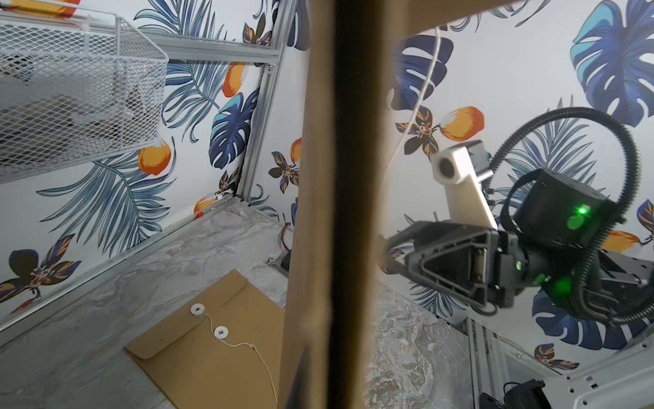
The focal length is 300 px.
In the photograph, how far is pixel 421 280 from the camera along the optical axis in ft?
0.941

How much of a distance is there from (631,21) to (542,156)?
24.4 centimetres

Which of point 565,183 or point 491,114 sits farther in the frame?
point 491,114

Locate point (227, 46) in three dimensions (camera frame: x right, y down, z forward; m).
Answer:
(-0.191, -0.285, 0.564)

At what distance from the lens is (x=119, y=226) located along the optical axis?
0.586m

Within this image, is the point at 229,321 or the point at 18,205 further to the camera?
the point at 229,321

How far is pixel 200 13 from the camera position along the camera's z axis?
1.706ft

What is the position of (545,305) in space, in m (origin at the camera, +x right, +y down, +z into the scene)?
(0.526, 0.227, 0.728)

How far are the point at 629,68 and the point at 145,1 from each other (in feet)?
2.653

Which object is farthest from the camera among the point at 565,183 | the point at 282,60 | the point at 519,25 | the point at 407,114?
the point at 282,60

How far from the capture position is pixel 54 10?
1.090 ft

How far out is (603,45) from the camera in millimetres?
524

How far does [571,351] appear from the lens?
2.421 ft

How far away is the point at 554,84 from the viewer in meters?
0.571

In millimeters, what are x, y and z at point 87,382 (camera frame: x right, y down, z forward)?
(-328, 228, 419)

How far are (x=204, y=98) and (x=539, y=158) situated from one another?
2.358 feet

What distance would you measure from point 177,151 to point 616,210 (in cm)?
70.0

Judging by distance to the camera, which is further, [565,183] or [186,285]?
[186,285]

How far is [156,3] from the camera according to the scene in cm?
43.8

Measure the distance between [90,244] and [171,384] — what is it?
28.1 cm

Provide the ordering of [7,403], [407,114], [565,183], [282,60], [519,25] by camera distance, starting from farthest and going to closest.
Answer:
[282,60] > [407,114] > [519,25] > [7,403] > [565,183]

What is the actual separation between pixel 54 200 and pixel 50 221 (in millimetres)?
34

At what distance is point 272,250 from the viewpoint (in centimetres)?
76.9
